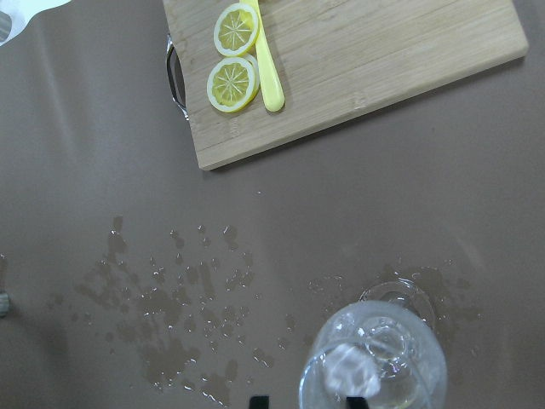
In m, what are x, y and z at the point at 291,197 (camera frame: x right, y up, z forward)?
(0.019, 0.006, 0.412)

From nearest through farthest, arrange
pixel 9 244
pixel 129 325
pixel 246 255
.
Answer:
pixel 246 255 → pixel 129 325 → pixel 9 244

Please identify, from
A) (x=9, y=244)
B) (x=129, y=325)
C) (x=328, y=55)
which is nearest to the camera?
(x=328, y=55)

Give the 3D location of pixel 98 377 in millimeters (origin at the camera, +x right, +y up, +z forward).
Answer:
(-221, -219, 495)

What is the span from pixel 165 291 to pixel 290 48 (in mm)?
307

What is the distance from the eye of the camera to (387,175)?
37.7 centimetres

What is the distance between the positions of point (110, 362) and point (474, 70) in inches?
20.21

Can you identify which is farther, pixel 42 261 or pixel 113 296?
pixel 42 261

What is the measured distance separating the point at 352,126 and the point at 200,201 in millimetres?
190

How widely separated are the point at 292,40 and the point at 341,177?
15.0cm

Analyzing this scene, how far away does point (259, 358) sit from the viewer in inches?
16.36

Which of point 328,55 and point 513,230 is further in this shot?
point 328,55

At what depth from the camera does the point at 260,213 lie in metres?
0.425

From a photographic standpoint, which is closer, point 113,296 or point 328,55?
point 328,55

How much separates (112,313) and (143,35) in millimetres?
354

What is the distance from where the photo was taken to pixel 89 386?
500 mm

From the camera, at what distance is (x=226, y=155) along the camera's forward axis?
426 millimetres

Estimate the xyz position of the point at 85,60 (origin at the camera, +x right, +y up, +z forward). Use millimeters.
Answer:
(-256, 194, 537)

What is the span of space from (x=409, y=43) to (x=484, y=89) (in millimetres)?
78

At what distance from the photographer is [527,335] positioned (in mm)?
326

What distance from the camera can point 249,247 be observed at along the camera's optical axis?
0.428 metres

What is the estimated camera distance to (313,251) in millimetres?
400

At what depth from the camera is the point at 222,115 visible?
1.408 ft
